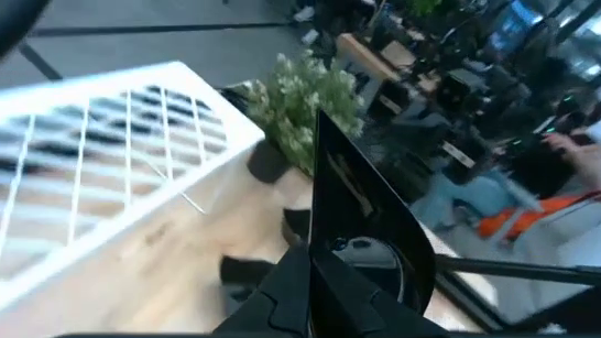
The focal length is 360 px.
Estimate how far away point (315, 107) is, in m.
0.49
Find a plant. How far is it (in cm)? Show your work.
Pixel: (304, 87)
Edge pixels: (271, 141), (342, 70)
Size in the image = sqrt((342 - 271)^2 + (141 - 70)^2) = 100 px
Physical size ≈ 14.4 cm
Distance from the camera = focal length * physical size / size in the image = 360 * 14.4 / 100 = 51.8 cm
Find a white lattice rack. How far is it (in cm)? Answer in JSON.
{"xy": [57, 160], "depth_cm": 26.1}
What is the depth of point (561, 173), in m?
1.98
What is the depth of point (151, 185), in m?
0.29
